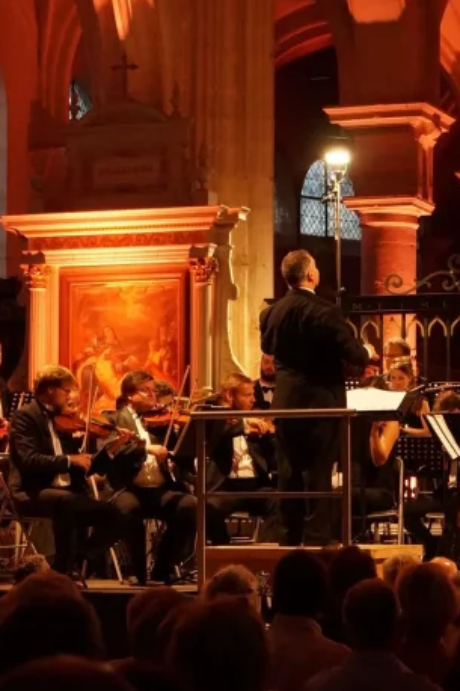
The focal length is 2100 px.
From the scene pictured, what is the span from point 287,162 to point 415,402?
71.7 ft

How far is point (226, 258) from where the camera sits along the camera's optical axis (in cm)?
1702

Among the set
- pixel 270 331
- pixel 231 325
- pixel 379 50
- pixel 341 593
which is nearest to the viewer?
pixel 341 593

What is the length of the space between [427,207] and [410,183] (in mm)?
666

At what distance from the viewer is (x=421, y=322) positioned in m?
16.0

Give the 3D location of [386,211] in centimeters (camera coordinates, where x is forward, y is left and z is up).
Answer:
(2170, -162, 138)

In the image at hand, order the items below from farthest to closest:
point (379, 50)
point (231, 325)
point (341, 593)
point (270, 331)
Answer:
point (379, 50) → point (231, 325) → point (270, 331) → point (341, 593)

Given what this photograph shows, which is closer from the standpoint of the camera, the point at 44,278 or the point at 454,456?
the point at 454,456

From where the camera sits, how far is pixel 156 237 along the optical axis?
16954 millimetres

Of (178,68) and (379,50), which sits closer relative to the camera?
(178,68)

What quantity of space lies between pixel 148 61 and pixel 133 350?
8.06ft

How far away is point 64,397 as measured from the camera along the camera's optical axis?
465 inches

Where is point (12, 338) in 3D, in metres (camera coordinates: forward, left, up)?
(21.28, 2.20, 0.07)

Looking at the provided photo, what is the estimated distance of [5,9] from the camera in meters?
24.7

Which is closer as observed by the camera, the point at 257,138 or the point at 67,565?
the point at 67,565

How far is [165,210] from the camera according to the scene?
16.9 m

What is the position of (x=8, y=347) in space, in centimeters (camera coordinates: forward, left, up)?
(2133, 225, -2)

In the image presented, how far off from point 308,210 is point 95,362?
1751 cm

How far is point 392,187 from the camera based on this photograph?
70.4 feet

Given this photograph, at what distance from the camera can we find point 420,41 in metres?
21.6

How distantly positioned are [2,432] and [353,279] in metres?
21.3

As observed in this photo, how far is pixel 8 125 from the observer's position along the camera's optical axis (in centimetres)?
2463

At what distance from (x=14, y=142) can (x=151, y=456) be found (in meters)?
12.9
